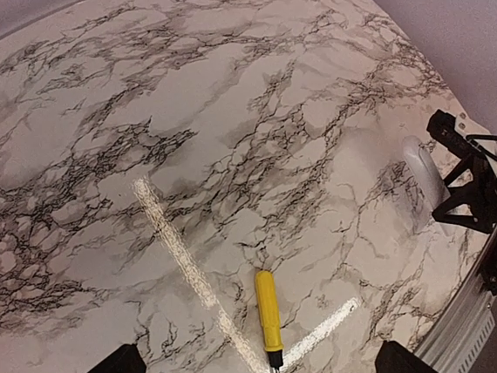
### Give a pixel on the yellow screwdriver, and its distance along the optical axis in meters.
(268, 309), 0.28 m

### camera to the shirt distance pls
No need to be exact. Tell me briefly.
I can't spot any shirt.

